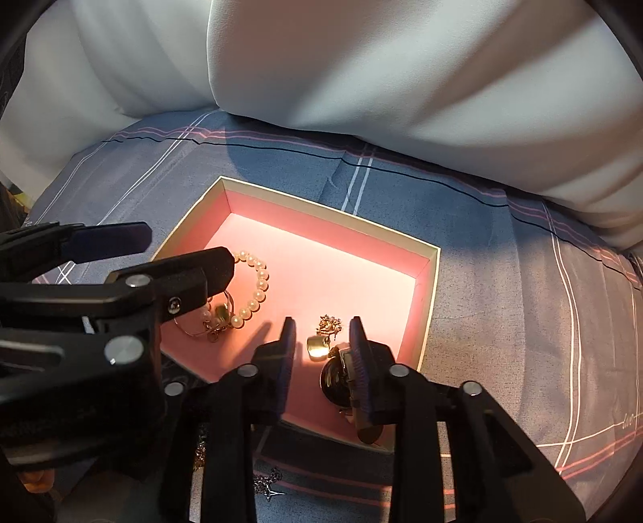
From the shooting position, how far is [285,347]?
0.091m

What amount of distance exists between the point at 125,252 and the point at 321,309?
14.8 cm

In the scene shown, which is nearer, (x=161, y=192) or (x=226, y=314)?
(x=226, y=314)

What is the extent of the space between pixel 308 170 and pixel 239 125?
0.177 m

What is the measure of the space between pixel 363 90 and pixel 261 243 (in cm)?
16.8

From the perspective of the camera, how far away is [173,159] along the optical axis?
307mm

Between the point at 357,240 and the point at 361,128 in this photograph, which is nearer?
the point at 357,240

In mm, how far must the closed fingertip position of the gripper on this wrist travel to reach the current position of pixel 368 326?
72

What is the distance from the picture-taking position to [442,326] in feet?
0.613

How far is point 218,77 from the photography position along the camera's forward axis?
182 mm

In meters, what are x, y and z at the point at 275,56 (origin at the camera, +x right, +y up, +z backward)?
(-0.038, 0.171, -0.153)

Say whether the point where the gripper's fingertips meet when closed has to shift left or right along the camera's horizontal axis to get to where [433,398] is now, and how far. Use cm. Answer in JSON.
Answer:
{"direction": "right", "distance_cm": 3.3}

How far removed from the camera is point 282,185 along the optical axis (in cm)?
26.6

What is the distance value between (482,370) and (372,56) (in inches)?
10.63

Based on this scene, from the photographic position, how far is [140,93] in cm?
31.3

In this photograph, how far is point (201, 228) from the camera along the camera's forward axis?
0.203 metres

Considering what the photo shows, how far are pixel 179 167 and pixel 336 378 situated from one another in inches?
13.05

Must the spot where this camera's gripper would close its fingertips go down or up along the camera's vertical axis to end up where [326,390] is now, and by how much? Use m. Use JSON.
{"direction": "down", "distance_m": 0.053}

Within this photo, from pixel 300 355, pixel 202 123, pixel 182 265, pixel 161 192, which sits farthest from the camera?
pixel 202 123

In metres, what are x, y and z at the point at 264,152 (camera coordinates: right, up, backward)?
(-0.075, 0.143, -0.302)

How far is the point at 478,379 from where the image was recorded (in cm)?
15.6

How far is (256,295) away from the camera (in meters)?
0.196

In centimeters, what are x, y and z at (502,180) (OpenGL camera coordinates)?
(24.1, 10.6, -25.1)

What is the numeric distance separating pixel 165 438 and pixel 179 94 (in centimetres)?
52.5

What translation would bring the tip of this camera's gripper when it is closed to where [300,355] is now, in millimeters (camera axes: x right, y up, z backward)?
(-17, -35, -46)

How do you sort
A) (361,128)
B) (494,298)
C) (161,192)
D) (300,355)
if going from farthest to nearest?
1. (161,192)
2. (361,128)
3. (494,298)
4. (300,355)

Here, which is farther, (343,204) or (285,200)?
(343,204)
